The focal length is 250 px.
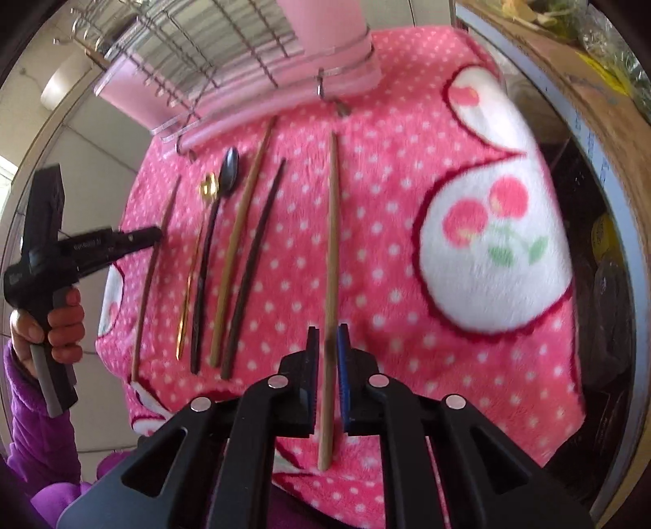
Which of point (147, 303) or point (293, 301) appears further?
point (147, 303)

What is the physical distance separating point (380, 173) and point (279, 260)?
0.10 meters

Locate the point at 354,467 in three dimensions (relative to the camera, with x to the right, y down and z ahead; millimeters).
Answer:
(17, 123, 118)

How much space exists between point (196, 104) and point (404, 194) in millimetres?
276

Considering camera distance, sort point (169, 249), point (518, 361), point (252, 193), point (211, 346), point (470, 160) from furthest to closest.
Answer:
1. point (169, 249)
2. point (252, 193)
3. point (211, 346)
4. point (470, 160)
5. point (518, 361)

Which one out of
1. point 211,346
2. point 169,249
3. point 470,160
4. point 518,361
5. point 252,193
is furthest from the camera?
point 169,249

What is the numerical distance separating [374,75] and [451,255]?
0.512 feet

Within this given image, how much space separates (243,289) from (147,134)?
3.792 feet

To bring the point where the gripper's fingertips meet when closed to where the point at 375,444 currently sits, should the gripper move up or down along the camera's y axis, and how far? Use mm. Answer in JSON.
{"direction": "down", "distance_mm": 67}

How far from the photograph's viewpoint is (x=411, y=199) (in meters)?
0.15

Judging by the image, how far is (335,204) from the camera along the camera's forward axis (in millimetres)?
169

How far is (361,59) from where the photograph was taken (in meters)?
0.15

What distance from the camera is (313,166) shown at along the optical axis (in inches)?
7.39

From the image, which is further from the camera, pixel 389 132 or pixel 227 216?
pixel 227 216

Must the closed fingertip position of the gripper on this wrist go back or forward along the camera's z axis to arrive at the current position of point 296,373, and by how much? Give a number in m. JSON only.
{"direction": "back", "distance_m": 0.044}

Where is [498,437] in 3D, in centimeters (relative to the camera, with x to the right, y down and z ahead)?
(4.8, 4.7, 4.5)

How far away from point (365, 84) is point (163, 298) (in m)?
0.27

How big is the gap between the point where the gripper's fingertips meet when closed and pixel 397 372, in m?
0.05

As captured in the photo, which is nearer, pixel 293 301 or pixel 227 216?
pixel 293 301

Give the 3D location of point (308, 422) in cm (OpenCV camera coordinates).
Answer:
(-0.6, 4.6, 6.4)

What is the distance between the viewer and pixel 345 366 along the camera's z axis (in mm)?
90

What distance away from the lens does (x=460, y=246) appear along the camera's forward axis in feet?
0.45

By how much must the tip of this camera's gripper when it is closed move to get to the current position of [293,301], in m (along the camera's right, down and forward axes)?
(-0.024, -0.015, 0.035)

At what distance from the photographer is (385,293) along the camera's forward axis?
5.75 inches

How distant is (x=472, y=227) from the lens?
137mm

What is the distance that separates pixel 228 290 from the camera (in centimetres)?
18.3

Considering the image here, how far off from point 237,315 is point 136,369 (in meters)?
0.14
